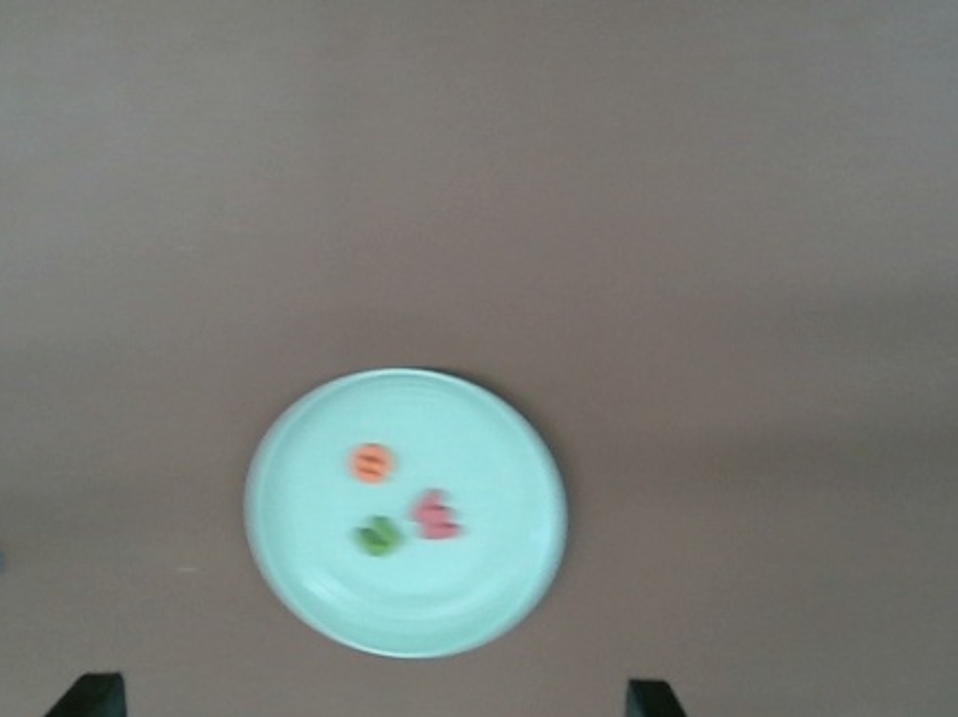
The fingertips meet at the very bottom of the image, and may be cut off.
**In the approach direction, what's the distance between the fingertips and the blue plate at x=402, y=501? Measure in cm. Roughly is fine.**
39 centimeters

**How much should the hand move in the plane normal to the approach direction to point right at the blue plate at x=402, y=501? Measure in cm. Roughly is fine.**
1 centimeter left, 6 centimeters down

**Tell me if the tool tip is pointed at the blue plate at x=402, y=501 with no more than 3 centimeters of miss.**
no

